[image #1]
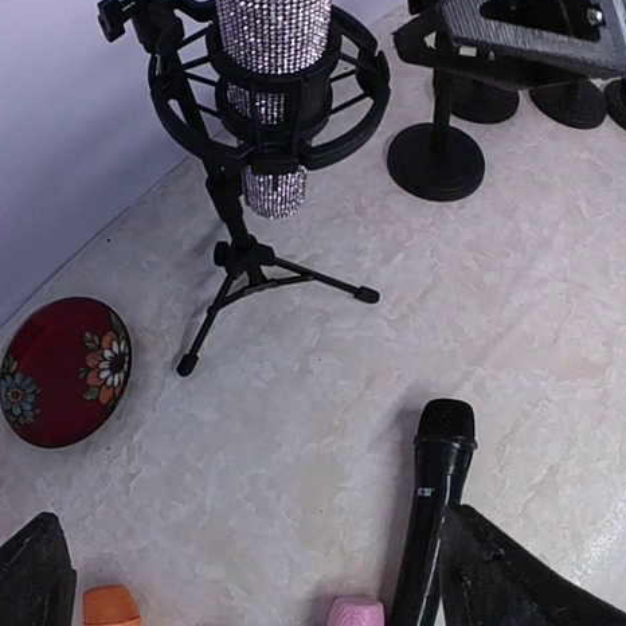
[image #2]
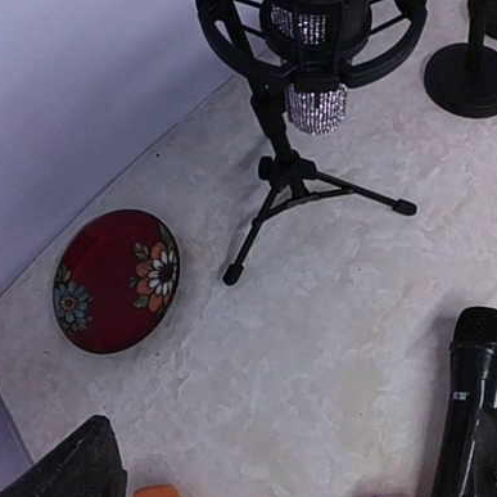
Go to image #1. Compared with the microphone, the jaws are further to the left in the image.
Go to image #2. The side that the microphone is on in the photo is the right.
